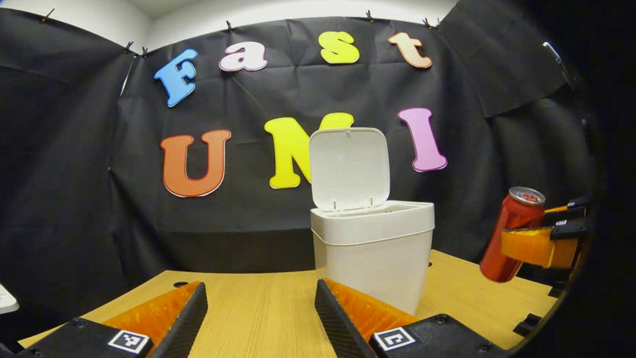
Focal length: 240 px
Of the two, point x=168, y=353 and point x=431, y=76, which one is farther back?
Point x=431, y=76
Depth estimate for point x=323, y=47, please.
0.928 m
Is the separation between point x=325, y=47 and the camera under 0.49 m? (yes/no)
No
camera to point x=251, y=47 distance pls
0.879 m
